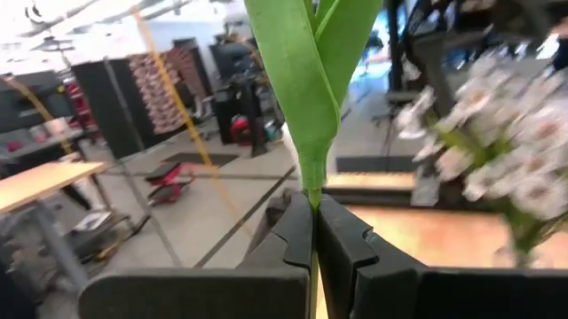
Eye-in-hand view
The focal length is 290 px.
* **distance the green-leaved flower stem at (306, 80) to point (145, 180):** 3.30 m.
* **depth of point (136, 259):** 2.24 m.
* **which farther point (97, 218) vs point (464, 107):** Point (97, 218).
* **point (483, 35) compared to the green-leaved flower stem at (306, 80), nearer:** The green-leaved flower stem at (306, 80).
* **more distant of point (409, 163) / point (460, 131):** Point (409, 163).
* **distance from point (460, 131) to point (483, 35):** 0.12 m.
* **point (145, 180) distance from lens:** 3.02 m.
